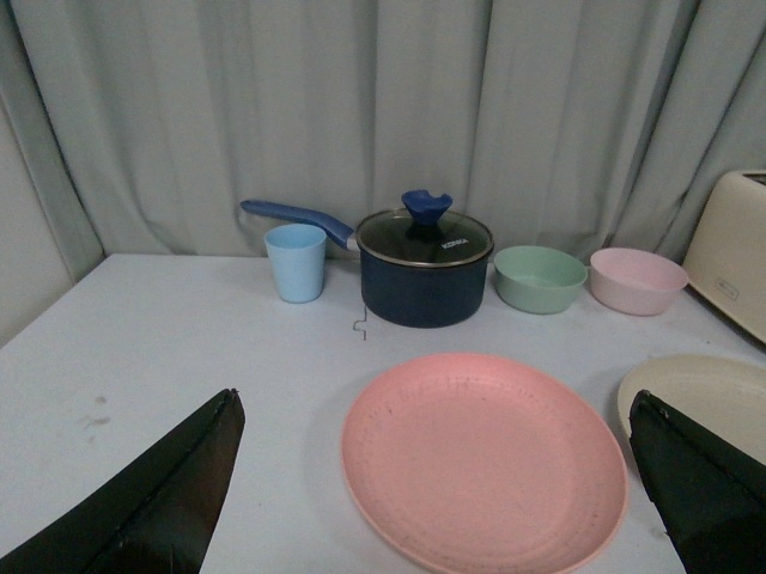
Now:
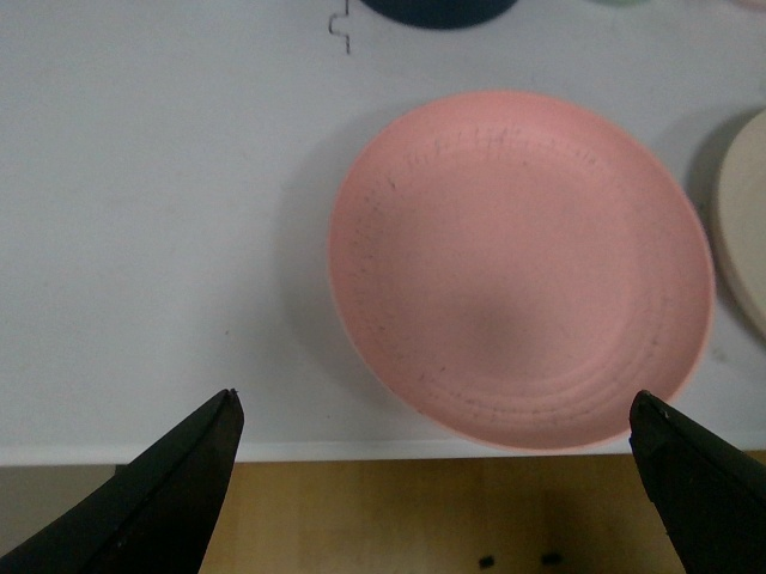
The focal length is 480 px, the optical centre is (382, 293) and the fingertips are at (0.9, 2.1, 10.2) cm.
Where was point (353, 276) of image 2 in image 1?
[358, 464]
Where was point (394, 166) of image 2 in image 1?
[390, 398]
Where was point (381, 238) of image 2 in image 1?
[380, 442]
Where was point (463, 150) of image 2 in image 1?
[440, 390]
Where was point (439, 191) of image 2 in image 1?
[423, 415]
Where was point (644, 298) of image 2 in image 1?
[582, 485]
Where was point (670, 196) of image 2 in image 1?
[589, 416]
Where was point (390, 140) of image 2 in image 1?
[388, 380]
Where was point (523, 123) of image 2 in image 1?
[480, 373]
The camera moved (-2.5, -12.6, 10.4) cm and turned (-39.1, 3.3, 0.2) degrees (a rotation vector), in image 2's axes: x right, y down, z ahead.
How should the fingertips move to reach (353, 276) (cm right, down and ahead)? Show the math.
Same point in image 1: (358, 464)
Lens distortion: small
Corrected for the turn = (358, 464) rotated by (39.1, -3.3, -0.2) degrees = (329, 123)
Parallax in y = 123 − 276 = -153 px
Pixels from centre = 123 − 293 = -170 px
Depth = (focal length × move down − pixels from centre × move ahead) / parallax = (480 × (-12.6) − (-170) × 10.4) / (-153) = (-6048 − (-1768)) / (-153) = -4280 / (-153) = 28.0 cm
Right of the camera = (x − centre x) × depth / focal length = (353 − 382) × 28.0 / 480 = -1.7 cm
Down from the camera = (y − centre y) × depth / focal length = (276 − 293) × 28.0 / 480 = -1.0 cm
Offset = (right, down, depth) − fingertips = (-1.7, -1.0, 28.0) − (0.9, 2.1, 10.2) = (-2.6, -3.1, 17.8) cm
Between the fingers? no
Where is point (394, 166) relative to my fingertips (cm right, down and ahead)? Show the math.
Same point in image 1: (390, 398)
Lens distortion: small
Corrected for the turn = (390, 398) rotated by (39.1, -3.3, -0.2) degrees = (360, 51)
Parallax in y = 51 − 166 = -115 px
Pixels from centre = 51 − 293 = -242 px
Depth = (focal length × move down − pixels from centre × move ahead) / parallax = (480 × (-12.6) − (-242) × 10.4) / (-115) = (-6048 − (-2516.8)) / (-115) = -3531.2 / (-115) = 30.7 cm
Right of the camera = (x − centre x) × depth / focal length = (394 − 382) × 30.7 / 480 = 0.8 cm
Down from the camera = (y − centre y) × depth / focal length = (166 − 293) × 30.7 / 480 = -8.1 cm
Offset = (right, down, depth) − fingertips = (0.8, -8.1, 30.7) − (0.9, 2.1, 10.2) = (-0.1, -10.2, 20.5) cm
Between the fingers? no
